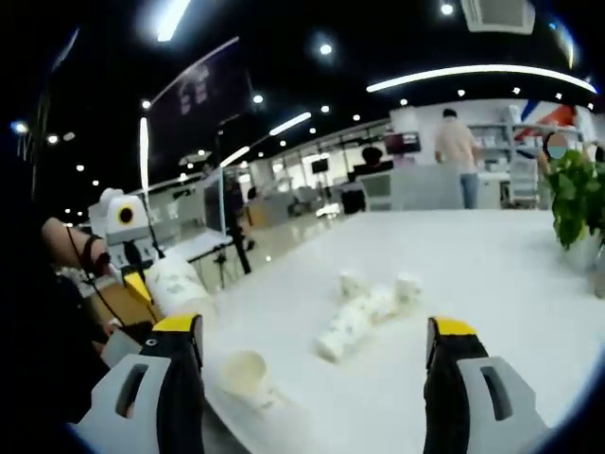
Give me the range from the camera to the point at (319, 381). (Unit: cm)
23.9 cm
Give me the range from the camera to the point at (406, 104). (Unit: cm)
388.5 cm
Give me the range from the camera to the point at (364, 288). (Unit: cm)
36.7 cm
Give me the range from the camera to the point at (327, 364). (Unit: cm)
27.0 cm
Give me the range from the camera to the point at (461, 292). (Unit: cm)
33.1 cm
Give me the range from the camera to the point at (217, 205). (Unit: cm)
62.6 cm
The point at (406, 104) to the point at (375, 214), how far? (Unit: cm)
449.6 cm
